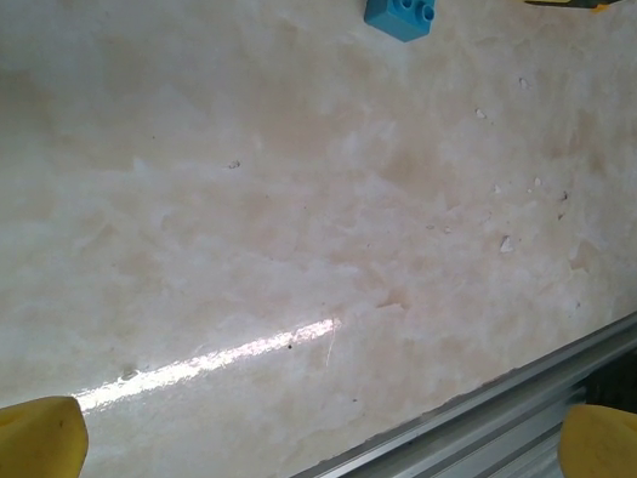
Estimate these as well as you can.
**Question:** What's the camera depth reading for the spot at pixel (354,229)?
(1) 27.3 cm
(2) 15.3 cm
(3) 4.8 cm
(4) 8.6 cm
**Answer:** 1

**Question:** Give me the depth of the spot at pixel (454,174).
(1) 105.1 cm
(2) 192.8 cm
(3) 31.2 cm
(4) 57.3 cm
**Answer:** 3

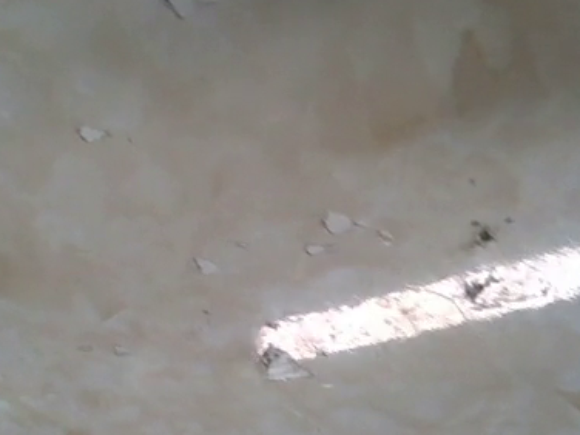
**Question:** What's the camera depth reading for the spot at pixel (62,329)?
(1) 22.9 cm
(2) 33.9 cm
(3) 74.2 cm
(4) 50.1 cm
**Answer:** 1

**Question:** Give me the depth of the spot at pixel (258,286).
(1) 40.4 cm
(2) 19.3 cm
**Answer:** 2

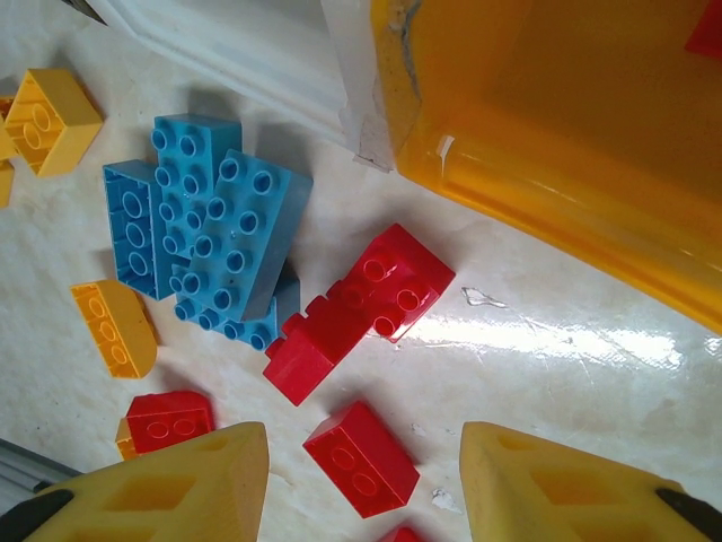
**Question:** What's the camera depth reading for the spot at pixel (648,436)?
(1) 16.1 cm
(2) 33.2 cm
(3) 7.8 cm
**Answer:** 1

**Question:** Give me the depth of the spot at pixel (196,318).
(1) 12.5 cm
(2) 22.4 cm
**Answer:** 2

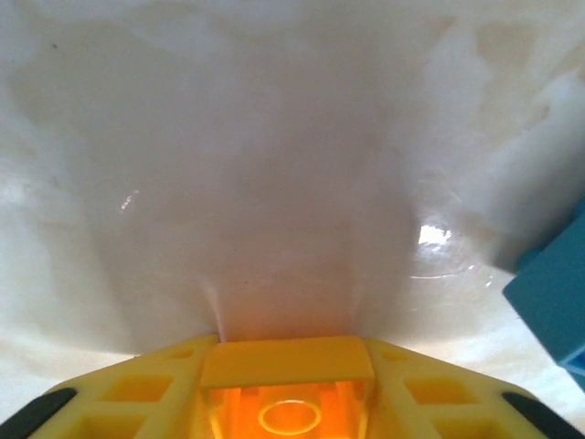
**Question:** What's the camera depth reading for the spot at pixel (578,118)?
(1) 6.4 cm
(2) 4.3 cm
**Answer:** 1

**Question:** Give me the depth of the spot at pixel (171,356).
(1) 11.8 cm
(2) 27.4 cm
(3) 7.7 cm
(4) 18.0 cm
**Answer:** 3

